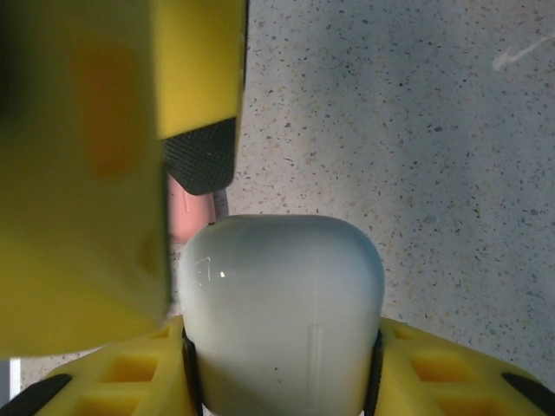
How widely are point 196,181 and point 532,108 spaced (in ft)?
0.823

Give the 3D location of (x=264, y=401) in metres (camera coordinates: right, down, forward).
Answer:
(-0.003, 0.040, 0.071)

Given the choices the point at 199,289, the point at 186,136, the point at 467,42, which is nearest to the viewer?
the point at 199,289

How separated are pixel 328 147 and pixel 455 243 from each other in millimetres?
107

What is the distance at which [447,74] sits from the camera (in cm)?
24.0

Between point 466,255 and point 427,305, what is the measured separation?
0.043m

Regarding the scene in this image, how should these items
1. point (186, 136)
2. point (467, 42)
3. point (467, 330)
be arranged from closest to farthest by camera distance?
point (186, 136) < point (467, 330) < point (467, 42)

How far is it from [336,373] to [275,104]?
0.203 m

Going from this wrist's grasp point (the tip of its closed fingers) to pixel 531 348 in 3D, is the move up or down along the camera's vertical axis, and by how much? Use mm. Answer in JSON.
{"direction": "down", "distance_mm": 55}

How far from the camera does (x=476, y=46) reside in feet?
0.795

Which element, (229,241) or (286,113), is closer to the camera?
(229,241)

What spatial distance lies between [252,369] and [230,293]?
0.017 meters

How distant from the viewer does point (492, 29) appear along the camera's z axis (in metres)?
0.243

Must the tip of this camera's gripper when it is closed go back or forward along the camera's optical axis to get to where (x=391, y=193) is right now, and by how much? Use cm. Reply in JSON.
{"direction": "forward", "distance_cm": 13.8}

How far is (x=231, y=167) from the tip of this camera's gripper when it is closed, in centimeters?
5.2

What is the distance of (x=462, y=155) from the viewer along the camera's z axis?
233mm

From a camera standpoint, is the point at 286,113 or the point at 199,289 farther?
the point at 286,113

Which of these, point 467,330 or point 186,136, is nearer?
point 186,136

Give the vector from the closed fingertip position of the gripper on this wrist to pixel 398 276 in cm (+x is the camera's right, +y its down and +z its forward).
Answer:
(7.8, 0.9, 13.2)

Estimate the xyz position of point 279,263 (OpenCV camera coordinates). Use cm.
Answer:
(0.0, 1.0, 6.3)

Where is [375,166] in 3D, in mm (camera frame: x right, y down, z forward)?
(67, -31, 233)

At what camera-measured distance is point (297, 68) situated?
242 mm

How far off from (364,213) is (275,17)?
0.514ft

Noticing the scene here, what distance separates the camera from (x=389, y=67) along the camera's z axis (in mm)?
241

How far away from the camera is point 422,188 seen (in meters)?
0.231

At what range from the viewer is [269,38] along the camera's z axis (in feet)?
0.805

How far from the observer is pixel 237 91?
0.097m
